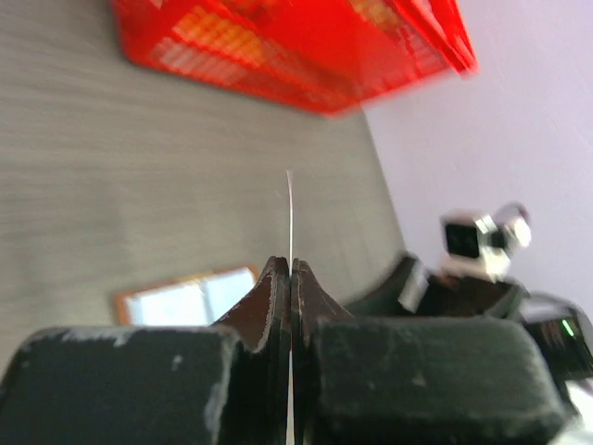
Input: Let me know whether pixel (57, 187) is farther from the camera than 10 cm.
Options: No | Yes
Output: Yes
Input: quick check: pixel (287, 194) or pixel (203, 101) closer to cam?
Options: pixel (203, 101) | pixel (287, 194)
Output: pixel (203, 101)
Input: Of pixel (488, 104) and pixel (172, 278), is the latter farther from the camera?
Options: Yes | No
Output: No
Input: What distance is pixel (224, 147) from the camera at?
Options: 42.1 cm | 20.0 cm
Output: 42.1 cm
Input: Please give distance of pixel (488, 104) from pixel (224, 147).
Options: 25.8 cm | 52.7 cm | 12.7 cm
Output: 52.7 cm
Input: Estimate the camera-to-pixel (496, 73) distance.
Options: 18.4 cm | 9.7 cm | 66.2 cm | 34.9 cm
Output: 66.2 cm
